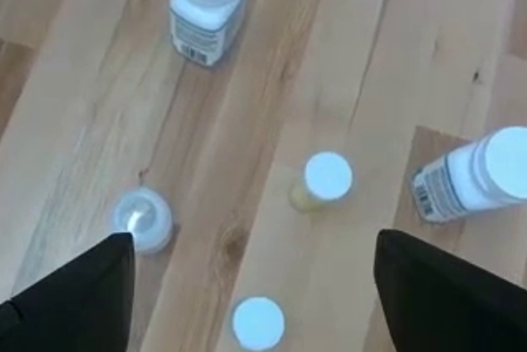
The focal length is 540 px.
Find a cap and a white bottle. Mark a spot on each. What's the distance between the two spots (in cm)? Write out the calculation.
Cap: pixel (257, 314), depth ≈ 27.4 cm
White bottle: pixel (496, 173), depth ≈ 27.5 cm
Gap across the image ≈ 14.3 cm
Depth gap = 27.5 − 27.4 = 0.1 cm
Straight-line distance = √(gap across the image² + depth gap²) = √(14.3² + 0.1²) = 14.3 cm
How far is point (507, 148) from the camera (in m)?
0.28
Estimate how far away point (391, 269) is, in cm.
9.8
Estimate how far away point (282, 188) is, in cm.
35.5
